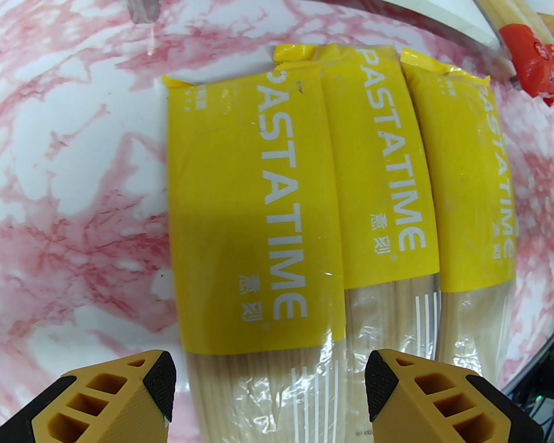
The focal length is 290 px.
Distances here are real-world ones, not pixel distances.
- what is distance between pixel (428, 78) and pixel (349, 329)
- 0.163 m
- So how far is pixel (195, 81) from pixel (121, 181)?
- 0.076 m
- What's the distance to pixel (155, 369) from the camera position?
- 0.075 m
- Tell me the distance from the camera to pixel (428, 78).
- 0.151 m
